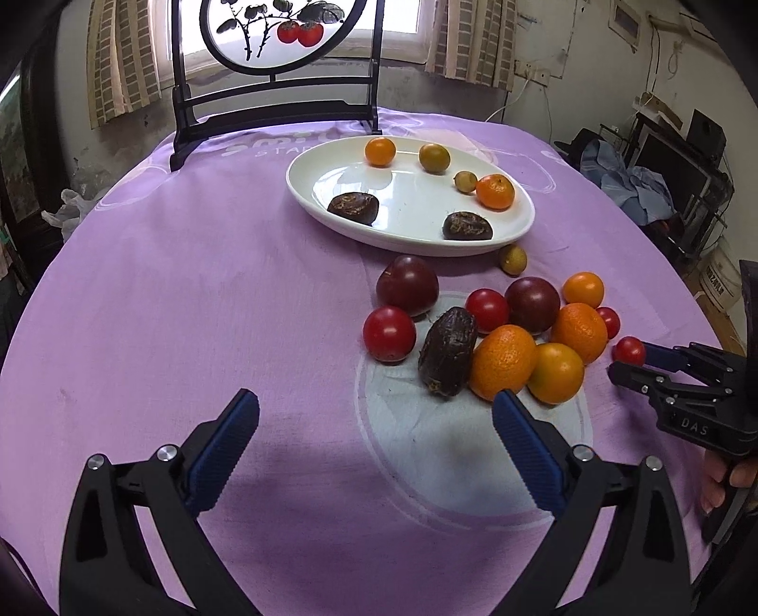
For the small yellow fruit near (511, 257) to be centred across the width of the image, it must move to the left.
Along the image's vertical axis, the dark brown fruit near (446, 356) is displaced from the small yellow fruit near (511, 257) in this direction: down.
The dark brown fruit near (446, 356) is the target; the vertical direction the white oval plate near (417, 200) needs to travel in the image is down.
